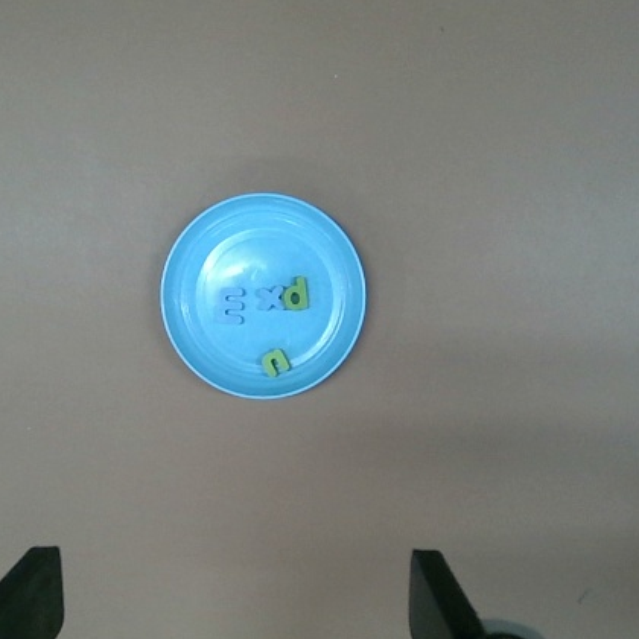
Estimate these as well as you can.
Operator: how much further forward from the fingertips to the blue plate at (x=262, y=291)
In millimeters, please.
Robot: 434 millimeters forward.
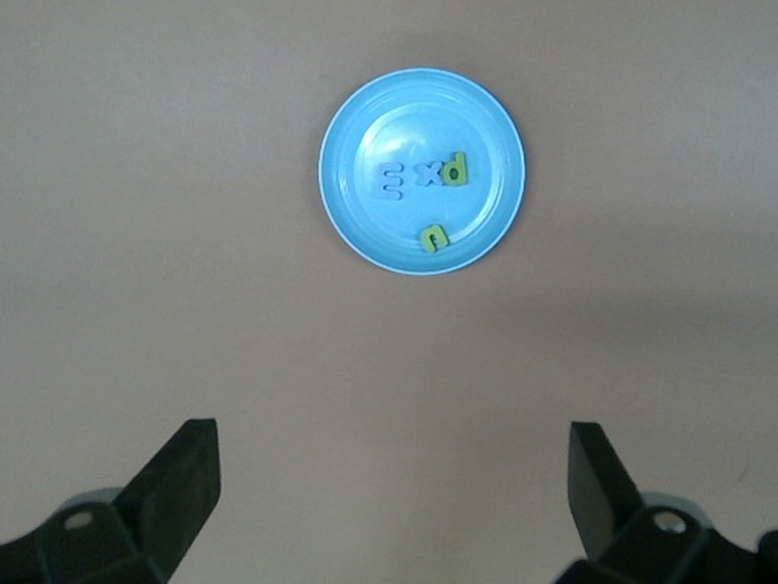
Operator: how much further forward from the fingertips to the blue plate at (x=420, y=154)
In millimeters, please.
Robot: 434 millimeters forward.
